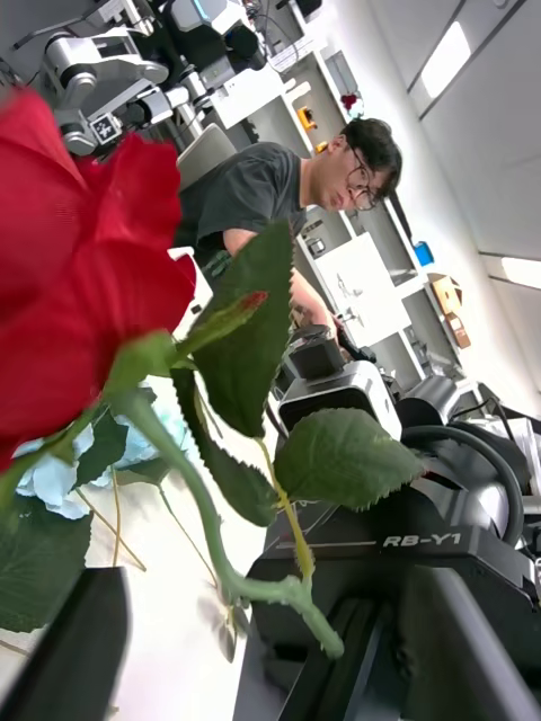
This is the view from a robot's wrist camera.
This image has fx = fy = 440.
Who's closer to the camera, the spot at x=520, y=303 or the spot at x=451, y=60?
The spot at x=451, y=60.
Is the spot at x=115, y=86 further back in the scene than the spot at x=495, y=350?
Nope.
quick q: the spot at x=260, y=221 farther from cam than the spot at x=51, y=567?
Yep.
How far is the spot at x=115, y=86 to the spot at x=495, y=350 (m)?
Roughly 5.16 metres.
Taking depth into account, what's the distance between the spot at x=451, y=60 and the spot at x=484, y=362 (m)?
Roughly 3.37 metres.
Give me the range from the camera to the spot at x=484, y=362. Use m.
Roughly 5.57 metres.
